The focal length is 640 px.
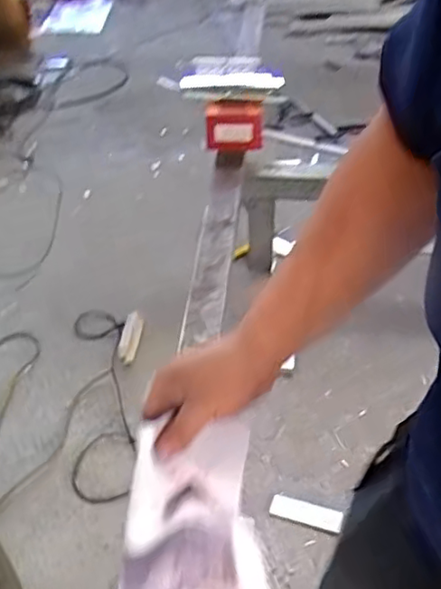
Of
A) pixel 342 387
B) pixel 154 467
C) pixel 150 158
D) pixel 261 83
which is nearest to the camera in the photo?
pixel 154 467

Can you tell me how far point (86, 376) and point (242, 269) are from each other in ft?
2.27

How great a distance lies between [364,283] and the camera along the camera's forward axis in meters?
0.53

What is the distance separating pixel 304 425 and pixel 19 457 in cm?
72.2

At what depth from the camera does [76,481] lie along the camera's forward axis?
1.53 m

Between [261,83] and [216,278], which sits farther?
[261,83]

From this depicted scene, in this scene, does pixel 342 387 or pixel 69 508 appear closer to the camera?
pixel 69 508

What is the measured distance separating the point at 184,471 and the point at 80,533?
1.02 m

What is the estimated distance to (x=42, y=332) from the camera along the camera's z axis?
82.57 inches

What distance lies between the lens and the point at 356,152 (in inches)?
20.09

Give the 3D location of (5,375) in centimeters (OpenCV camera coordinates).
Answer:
(-63.8, 24.1, 189.0)

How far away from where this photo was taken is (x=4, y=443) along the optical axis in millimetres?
1552

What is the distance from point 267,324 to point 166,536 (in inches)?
8.31

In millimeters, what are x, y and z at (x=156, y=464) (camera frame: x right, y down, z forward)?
(-51, 136, 503)

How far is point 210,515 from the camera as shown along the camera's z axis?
1.814 feet

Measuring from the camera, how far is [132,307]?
2.73m

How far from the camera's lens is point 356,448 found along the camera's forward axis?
1570 millimetres

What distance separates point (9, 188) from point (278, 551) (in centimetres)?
204.3

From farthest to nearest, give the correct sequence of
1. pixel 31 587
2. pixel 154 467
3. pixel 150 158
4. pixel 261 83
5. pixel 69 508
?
pixel 150 158 > pixel 261 83 > pixel 69 508 > pixel 31 587 > pixel 154 467

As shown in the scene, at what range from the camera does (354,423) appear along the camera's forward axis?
1.62 m

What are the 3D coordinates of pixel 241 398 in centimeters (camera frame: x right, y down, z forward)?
(1.7, 8.5, 51.6)

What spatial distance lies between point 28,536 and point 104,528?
0.17 m

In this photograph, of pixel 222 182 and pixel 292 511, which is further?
pixel 222 182
